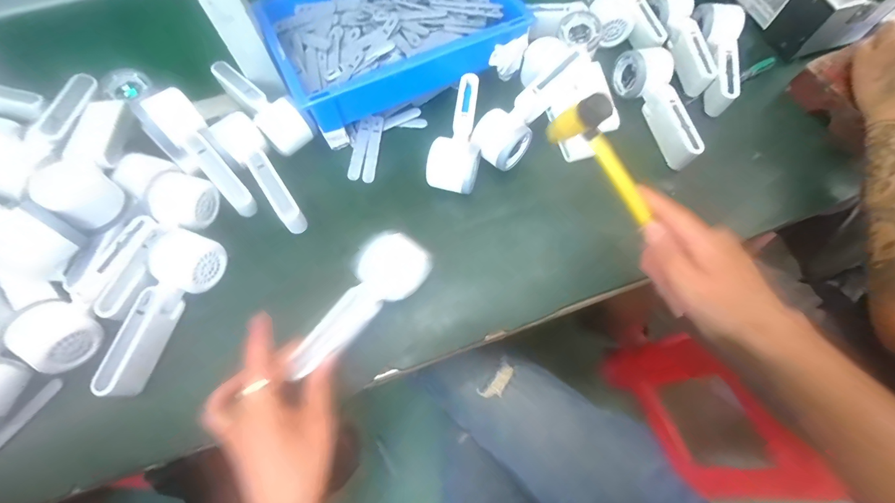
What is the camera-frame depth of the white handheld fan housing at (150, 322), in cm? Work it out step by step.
Edges: (197, 233), (125, 396)
Physical size across the view ≈ 18.0 cm
Size in the image = √((197 − 125)² + (396 − 233)²) = 178 px
Focal length ≈ 390 px
Depth = focal length × physical size / size in the image = 390 × 18.0 / 178 = 39.4 cm
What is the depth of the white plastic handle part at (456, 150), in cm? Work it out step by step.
Edges: (467, 73), (447, 191)
Physical size across the view ≈ 14.9 cm
Size in the image = √((467 − 447)² + (191 − 73)²) = 120 px
Depth = focal length × physical size / size in the image = 390 × 14.9 / 120 = 48.4 cm
